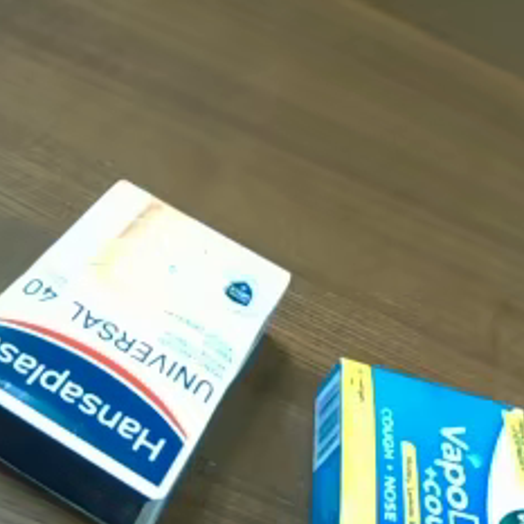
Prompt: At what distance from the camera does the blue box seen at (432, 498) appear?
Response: Estimated at 24.6 centimetres.

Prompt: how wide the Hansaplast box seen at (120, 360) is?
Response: Around 7.7 centimetres, I'd say.

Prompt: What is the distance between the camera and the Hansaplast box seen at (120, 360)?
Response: It's about 23.2 centimetres away.

